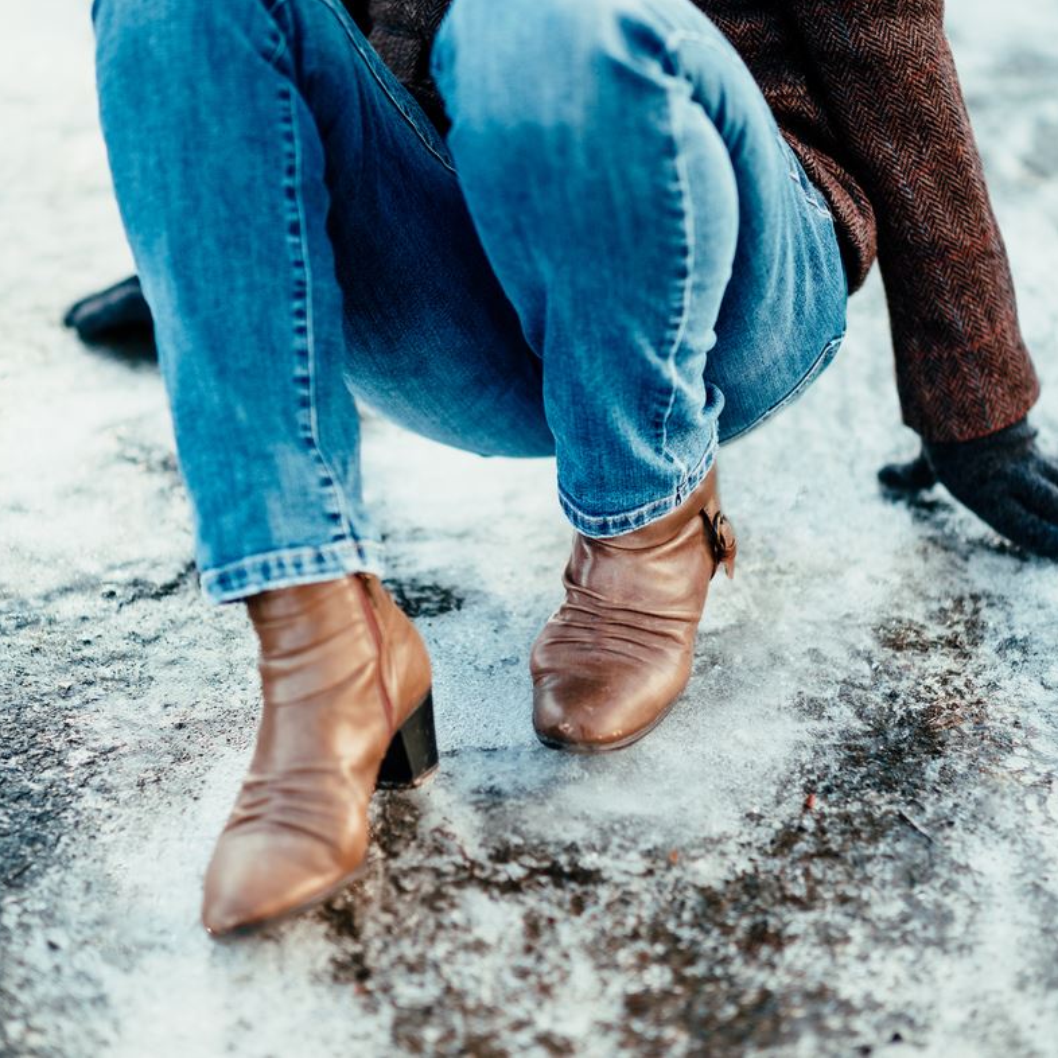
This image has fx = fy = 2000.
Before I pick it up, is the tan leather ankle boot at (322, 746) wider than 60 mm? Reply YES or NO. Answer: YES
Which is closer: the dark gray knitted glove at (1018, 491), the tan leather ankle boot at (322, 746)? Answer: the tan leather ankle boot
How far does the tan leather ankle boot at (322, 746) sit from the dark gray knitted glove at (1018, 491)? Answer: 556 mm
